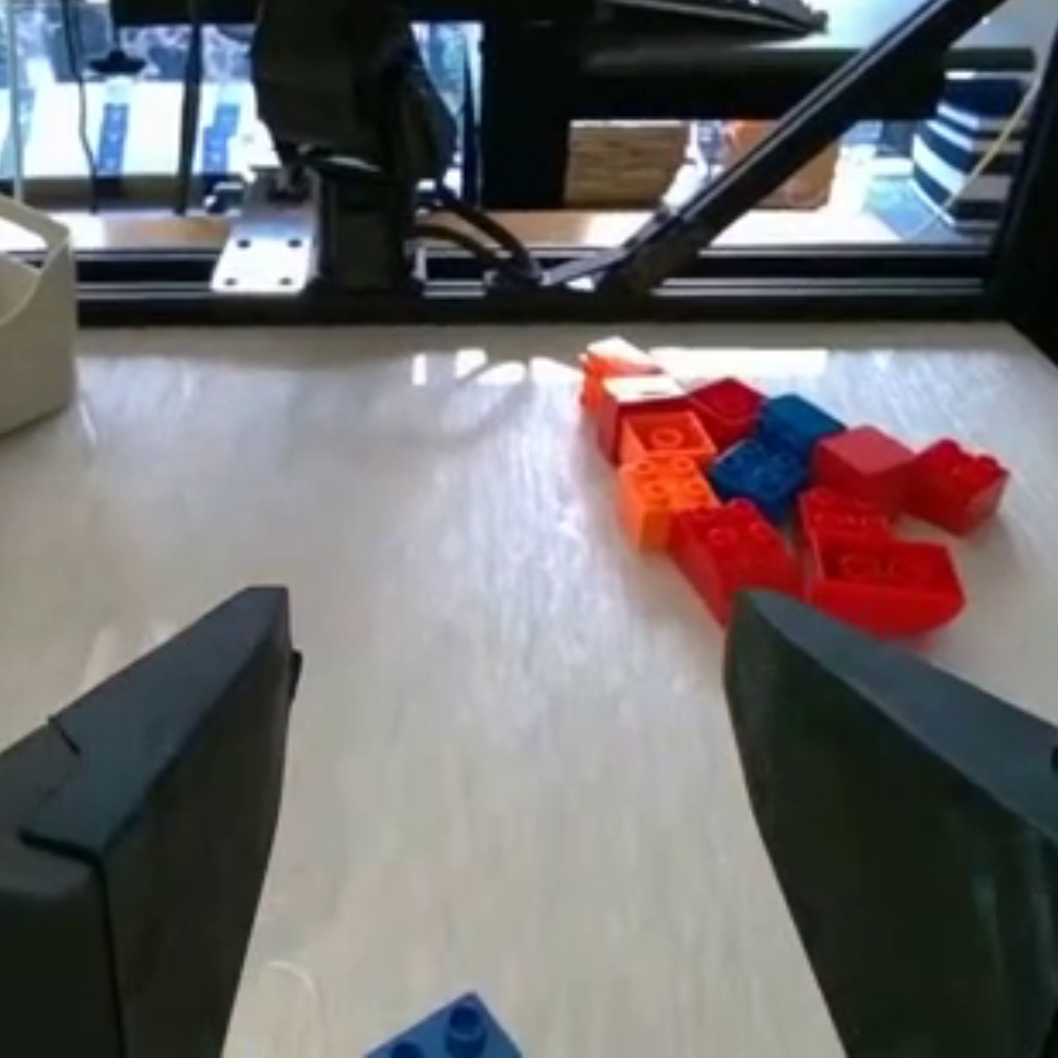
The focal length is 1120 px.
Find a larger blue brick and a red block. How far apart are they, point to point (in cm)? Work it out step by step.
Larger blue brick: pixel (795, 427), depth ~ 45.9 cm
Red block: pixel (956, 489), depth ~ 43.4 cm
Difference across the image ~ 6.0 cm
Depth difference = 45.9 - 43.4 = 2.5 cm
Straight-line distance = sqrt(difference across the image**2 + depth difference**2) = sqrt(6.0**2 + 2.5**2) = 6.5 cm
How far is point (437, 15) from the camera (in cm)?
87.3
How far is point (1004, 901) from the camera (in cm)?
6.1
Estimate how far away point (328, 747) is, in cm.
35.4
